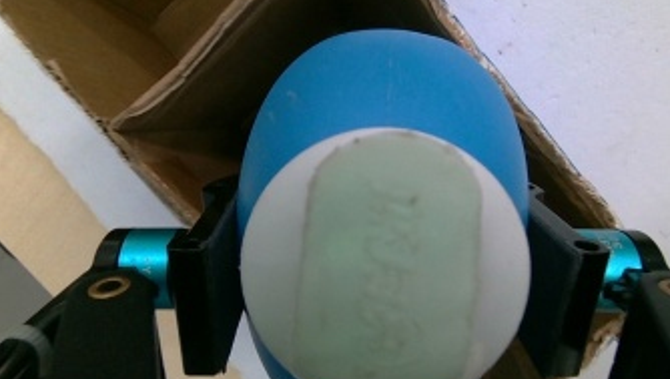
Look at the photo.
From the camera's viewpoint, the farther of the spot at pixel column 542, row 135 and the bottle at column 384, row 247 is the spot at pixel column 542, row 135.
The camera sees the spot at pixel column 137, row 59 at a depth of 20.9 centimetres.
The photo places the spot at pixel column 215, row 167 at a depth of 18.8 centimetres.
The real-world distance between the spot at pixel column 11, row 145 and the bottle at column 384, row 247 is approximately 37.2 centimetres.
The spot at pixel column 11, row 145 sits 33.1 centimetres from the camera.
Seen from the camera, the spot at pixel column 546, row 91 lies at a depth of 28.0 centimetres.
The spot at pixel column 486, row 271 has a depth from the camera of 6.7 centimetres.
